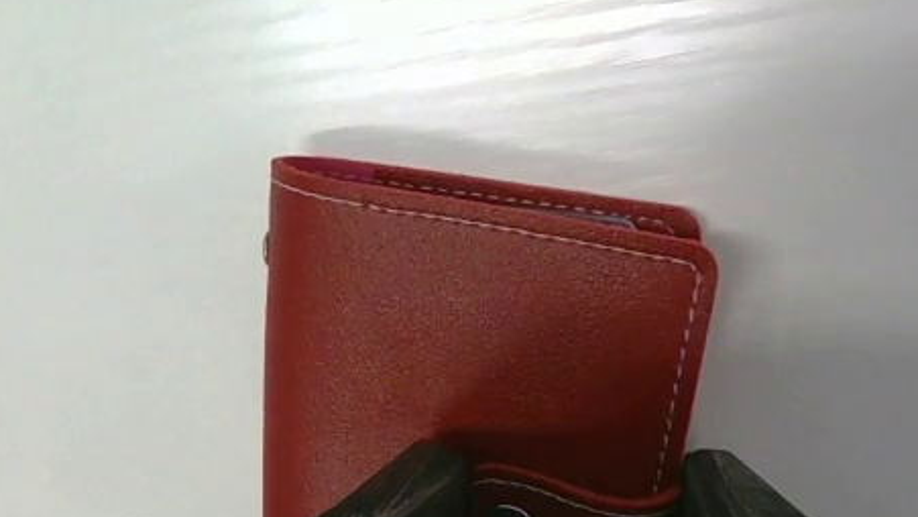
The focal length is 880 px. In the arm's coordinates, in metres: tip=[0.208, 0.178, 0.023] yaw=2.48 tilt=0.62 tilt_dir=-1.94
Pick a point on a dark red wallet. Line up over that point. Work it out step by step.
Dark red wallet: at (493, 306)
Where the gripper would land: (570, 466)
Gap right in the picture ≈ -0.012 m
Gap up in the picture ≈ 0.027 m
Picture right, in the arm's axes = (cos(yaw), sin(yaw)) = (cos(2.48), sin(2.48)) = (-0.789, 0.614)
Picture up, in the arm's axes = (-sin(yaw), cos(yaw)) = (-0.614, -0.789)
Move = gap right · picture right + gap up · picture up = -0.012 · (-0.789, 0.614) + 0.027 · (-0.614, -0.789) = (-0.007, -0.029) m
Target = tip + move = (0.208, 0.178) + (-0.007, -0.029) = (0.201, 0.149) m
Length of the move = √((-0.007)² + (-0.029)²) = 0.030 m
Lined up to begin with (within 0.02 m)? 0.030 ≥ 0.02, so no
